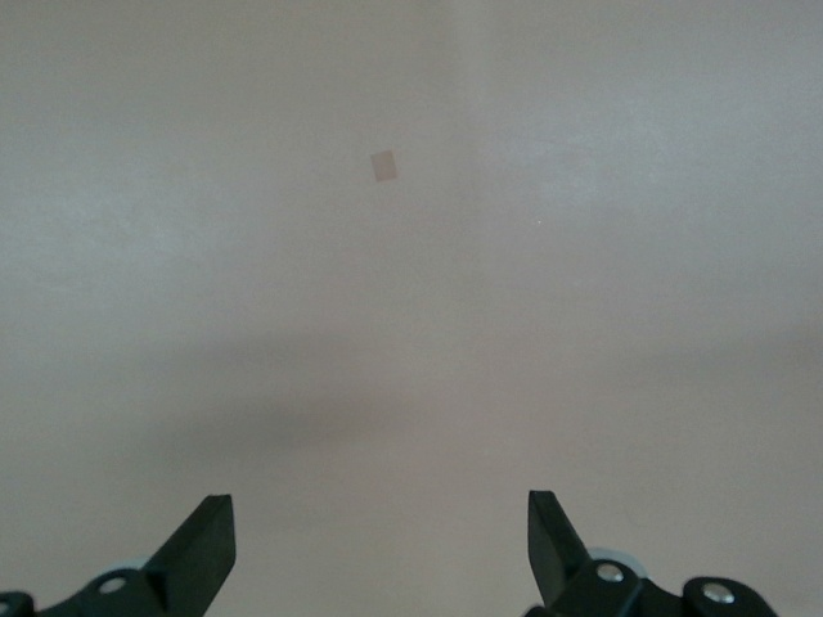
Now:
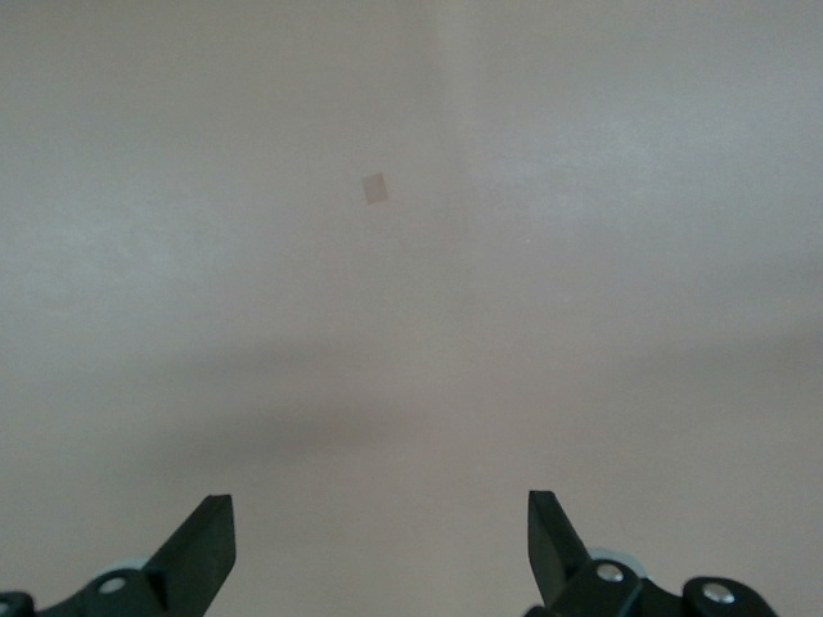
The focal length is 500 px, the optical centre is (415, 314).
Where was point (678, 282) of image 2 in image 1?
[691, 267]
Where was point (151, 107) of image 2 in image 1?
[155, 78]
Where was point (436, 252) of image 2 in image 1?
[445, 232]
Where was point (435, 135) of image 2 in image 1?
[446, 112]
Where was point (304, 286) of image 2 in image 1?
[309, 264]
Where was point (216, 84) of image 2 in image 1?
[223, 55]
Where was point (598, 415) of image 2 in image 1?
[607, 402]
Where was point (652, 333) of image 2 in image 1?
[663, 319]
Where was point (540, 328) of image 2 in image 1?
[550, 312]
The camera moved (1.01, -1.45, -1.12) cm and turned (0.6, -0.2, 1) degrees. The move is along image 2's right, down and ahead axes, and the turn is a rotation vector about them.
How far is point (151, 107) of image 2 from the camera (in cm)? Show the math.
In image 1: (155, 78)
Lens distortion: small
With the camera's turn undone = (155, 78) rotated by (-0.6, 0.2, -1) degrees = (154, 89)
Parallax in y = 89 - 107 = -18 px
Pixels from centre = 89 - 314 = -225 px
Depth = (focal length * move down - pixels from centre * move ahead) / parallax = (500 * (-1.45) - (-225) * (-1.12)) / (-18) = (-725 - 252) / (-18) = -977 / (-18) = 54.3 cm
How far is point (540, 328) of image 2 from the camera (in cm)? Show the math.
In image 1: (550, 312)
Lens distortion: small
With the camera's turn undone = (550, 312) rotated by (-0.6, 0.2, -1) degrees = (552, 315)
Parallax in y = 315 - 328 = -13 px
Pixels from centre = 315 - 314 = 1 px
Depth = (focal length * move down - pixels from centre * move ahead) / parallax = (500 * (-1.45) - 1 * (-1.12)) / (-13) = (-725 - (-1.12)) / (-13) = -723.88 / (-13) = 55.7 cm
